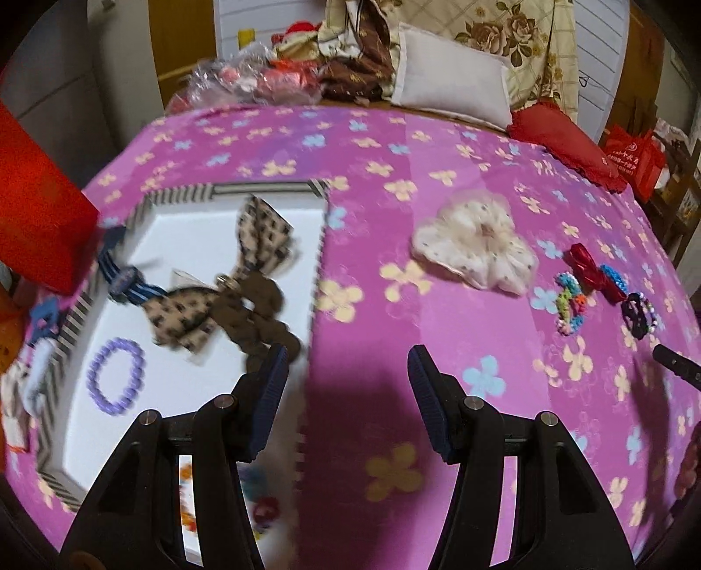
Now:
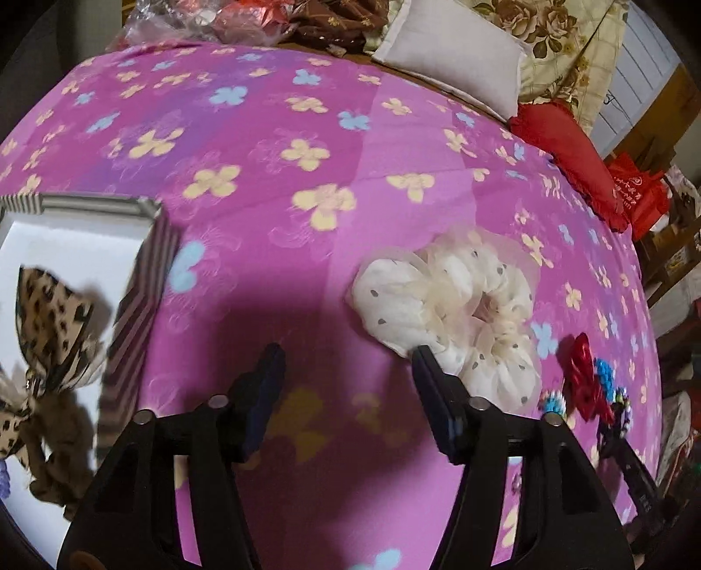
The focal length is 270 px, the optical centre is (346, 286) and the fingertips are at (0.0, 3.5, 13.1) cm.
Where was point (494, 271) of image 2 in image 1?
[482, 210]
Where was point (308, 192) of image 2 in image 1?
[391, 184]
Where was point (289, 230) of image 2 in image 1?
[387, 201]
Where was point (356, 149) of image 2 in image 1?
[406, 164]
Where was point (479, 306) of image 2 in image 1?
[483, 230]
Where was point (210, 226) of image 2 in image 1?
[344, 201]
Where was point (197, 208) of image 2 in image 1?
[333, 195]
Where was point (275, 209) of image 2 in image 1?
[376, 193]
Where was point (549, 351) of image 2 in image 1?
[556, 255]
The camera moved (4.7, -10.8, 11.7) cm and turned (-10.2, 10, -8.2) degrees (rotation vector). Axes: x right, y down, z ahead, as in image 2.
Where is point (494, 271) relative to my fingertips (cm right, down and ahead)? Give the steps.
In image 1: (482, 210)
Lens distortion: too large to triangulate
Depth by eye ≈ 13.8 cm
Right of the camera ≈ 8.4 cm
Down from the camera ≈ -0.9 cm
Offset = (right, down, depth) - fingertips = (8.4, -0.9, 13.8) - (0.0, 3.5, 13.1) = (8.4, -4.4, 0.7) cm
Between the fingers? no
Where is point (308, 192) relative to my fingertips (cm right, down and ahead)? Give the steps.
In image 1: (391, 184)
Lens distortion: too large to triangulate
Depth by eye ≈ 17.3 cm
Right of the camera ≈ -2.6 cm
Down from the camera ≈ -6.3 cm
Offset = (right, down, depth) - fingertips = (-2.6, -6.3, 17.3) - (0.0, 3.5, 13.1) = (-2.6, -9.8, 4.2) cm
Between the fingers? no
